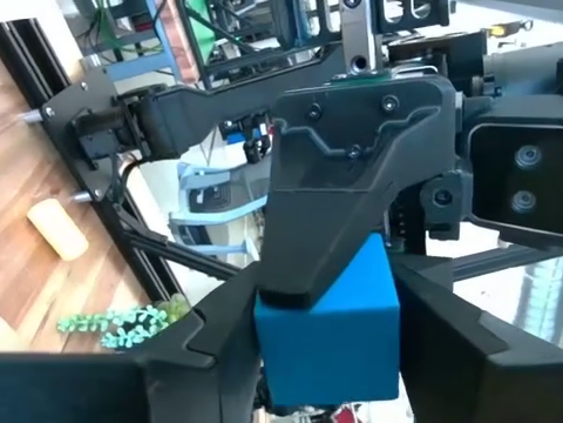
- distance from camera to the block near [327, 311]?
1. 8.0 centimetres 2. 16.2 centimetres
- 1
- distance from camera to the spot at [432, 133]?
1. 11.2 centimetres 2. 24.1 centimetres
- 1
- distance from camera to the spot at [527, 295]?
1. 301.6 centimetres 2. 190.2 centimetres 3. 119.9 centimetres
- 1
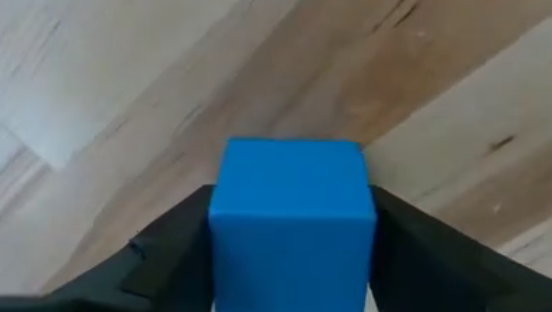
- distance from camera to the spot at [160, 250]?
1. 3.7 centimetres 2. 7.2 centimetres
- 2
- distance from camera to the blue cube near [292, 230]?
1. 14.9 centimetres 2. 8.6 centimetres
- 2
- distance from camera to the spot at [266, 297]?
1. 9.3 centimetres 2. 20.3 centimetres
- 1
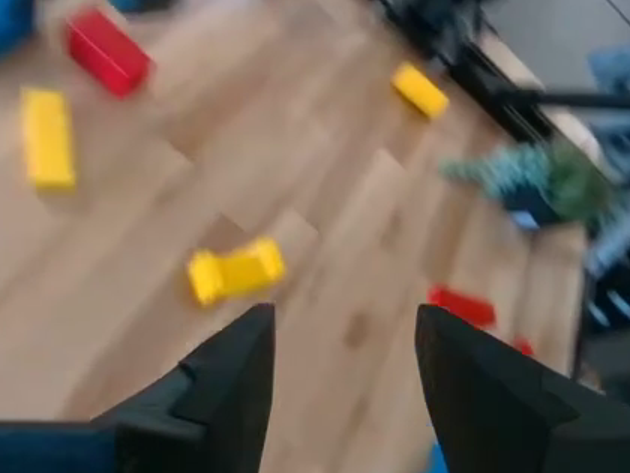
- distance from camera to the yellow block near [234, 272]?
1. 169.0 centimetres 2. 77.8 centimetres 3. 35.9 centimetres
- 3
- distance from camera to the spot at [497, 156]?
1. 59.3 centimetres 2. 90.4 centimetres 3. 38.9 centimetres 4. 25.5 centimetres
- 1
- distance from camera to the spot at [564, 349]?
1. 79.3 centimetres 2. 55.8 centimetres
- 2
